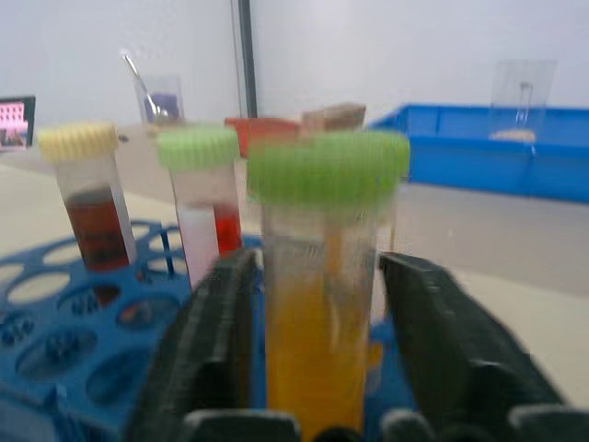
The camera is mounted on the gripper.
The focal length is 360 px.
Operator: What margin of depth does pixel (109, 237) have over pixel (313, 383)? (Unit: centimeters)
Robot: 9.6 cm
Operator: Give the depth of pixel (294, 287) relative to the camera. (Unit: centimeters)
Robot: 8.4 cm
Operator: Looking at this photo, what's the depth of pixel (338, 289)? (Unit: centimeters)
Robot: 8.2 cm
Operator: How much more depth does pixel (194, 200) have than pixel (371, 267)? (Unit: centimeters)
Robot: 6.4 cm
